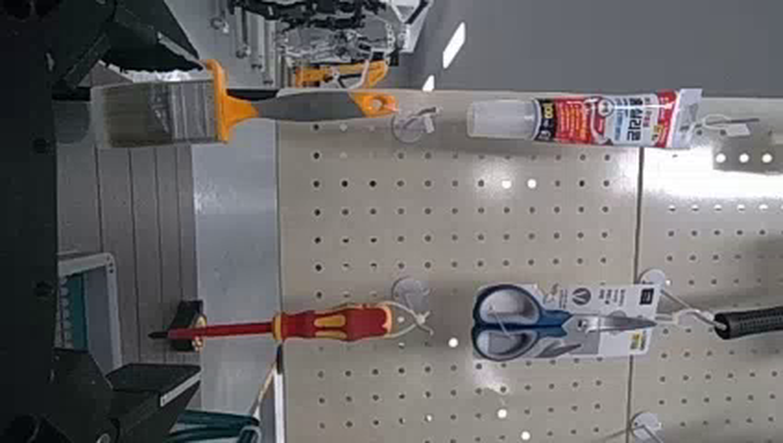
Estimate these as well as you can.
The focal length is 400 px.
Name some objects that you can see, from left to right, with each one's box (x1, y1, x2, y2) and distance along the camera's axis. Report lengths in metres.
paint brush: [90, 61, 397, 148]; 0.307 m
red screwdriver: [150, 305, 393, 341]; 0.334 m
beige pegboard: [279, 90, 639, 443]; 0.419 m
white pegboard hook: [382, 277, 434, 338]; 0.429 m
silicone sealant tube: [467, 89, 702, 150]; 0.352 m
blue-handled scissors: [473, 284, 656, 362]; 0.354 m
beige pegboard: [632, 100, 783, 443]; 0.463 m
white pegboard hook: [639, 269, 726, 329]; 0.456 m
black handled tool: [715, 306, 783, 340]; 0.393 m

